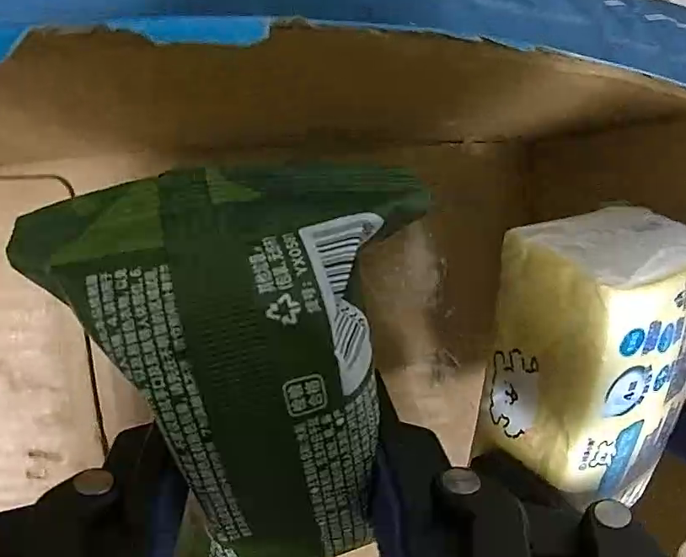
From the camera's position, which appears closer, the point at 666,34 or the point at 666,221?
the point at 666,221

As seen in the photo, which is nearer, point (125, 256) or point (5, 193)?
point (125, 256)

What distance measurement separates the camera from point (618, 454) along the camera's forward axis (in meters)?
0.11

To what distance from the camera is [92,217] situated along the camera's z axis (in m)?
0.08

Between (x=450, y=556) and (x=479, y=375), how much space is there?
0.17m

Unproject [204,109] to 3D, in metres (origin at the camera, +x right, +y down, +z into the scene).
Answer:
(-0.034, -0.043, 0.122)

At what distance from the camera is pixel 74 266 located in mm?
74

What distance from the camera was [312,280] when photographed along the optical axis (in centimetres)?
7.6

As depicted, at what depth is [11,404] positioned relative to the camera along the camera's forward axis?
0.528 ft

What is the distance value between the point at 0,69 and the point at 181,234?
0.04m

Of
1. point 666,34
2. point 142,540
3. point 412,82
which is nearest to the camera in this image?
point 142,540

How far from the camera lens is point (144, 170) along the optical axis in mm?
169

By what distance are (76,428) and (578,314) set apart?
0.17 meters

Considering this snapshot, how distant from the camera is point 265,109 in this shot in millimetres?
131

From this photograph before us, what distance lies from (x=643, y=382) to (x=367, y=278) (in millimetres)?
119

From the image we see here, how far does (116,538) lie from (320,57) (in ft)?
0.30

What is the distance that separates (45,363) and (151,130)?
96mm

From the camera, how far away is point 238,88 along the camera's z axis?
4.26 inches

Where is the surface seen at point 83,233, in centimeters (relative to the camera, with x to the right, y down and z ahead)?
(-4.4, -0.7, 8.0)

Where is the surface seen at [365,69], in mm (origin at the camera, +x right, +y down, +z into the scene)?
(6, -45, 105)

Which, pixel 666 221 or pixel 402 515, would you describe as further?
pixel 666 221

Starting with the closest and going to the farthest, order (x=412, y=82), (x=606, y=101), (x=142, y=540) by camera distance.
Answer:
(x=142, y=540)
(x=412, y=82)
(x=606, y=101)

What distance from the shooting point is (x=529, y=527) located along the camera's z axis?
0.243ft
